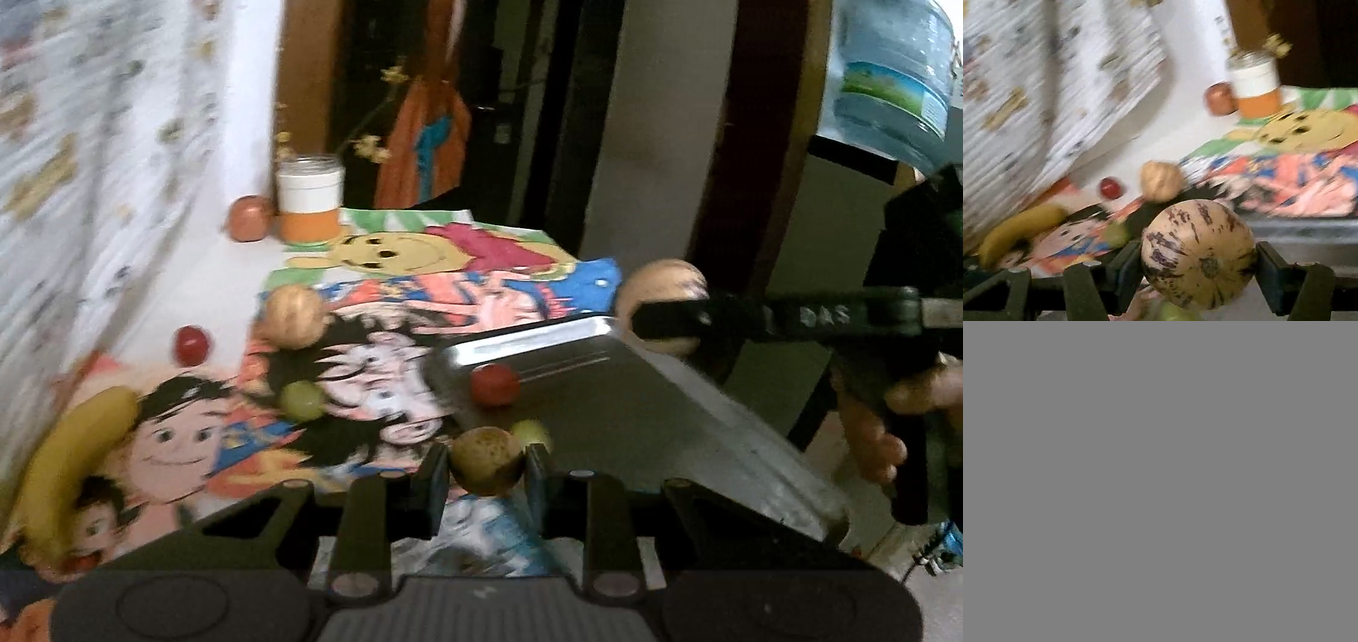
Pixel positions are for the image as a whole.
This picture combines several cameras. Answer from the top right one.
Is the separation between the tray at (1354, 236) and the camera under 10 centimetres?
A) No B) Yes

A)

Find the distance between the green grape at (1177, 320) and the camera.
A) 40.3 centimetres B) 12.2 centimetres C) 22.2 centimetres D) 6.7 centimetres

C)

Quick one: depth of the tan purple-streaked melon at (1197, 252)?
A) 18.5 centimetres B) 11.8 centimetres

B)

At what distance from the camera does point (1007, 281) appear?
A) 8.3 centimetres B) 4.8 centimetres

A)

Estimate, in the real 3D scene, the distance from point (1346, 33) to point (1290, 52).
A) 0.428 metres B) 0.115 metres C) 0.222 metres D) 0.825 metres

C)

